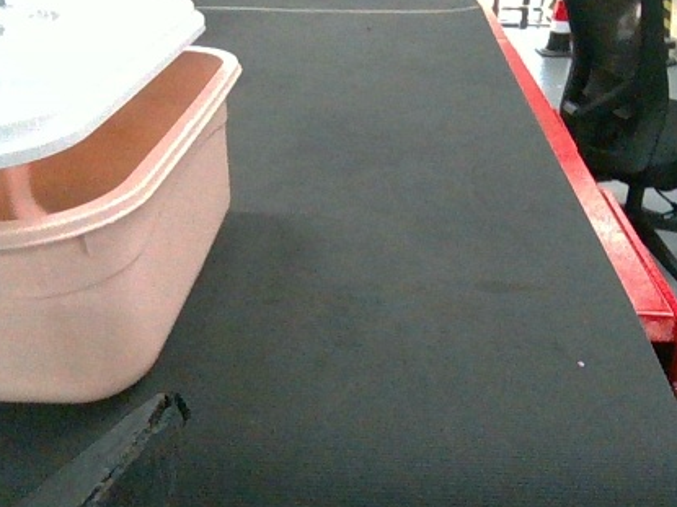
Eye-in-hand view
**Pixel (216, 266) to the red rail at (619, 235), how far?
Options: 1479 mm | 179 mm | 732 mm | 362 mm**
362 mm

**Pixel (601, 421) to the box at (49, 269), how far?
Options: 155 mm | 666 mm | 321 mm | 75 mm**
321 mm

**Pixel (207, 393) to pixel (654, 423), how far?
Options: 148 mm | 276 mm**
276 mm

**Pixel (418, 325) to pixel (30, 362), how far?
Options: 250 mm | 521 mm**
250 mm

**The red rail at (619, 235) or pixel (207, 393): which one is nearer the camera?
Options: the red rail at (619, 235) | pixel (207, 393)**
pixel (207, 393)

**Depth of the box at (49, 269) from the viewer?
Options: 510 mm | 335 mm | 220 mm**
335 mm

